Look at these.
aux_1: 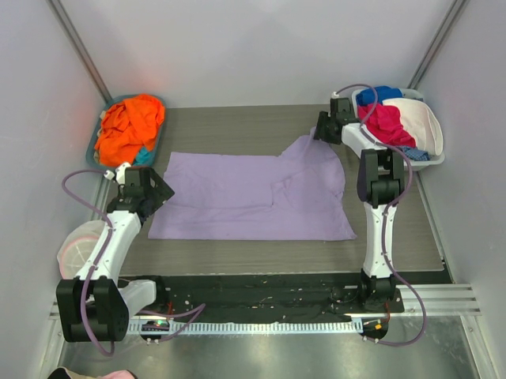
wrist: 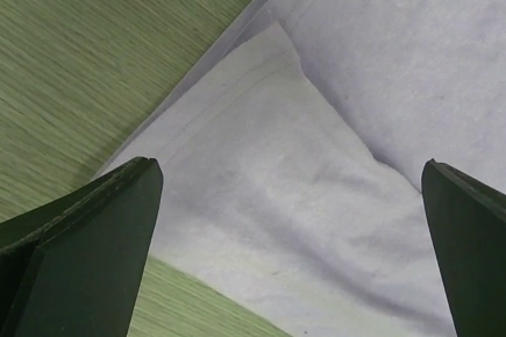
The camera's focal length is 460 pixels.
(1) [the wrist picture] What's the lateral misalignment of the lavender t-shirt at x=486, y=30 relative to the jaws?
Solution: right by 4.4 inches
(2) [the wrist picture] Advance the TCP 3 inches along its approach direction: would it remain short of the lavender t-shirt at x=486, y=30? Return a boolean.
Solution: true
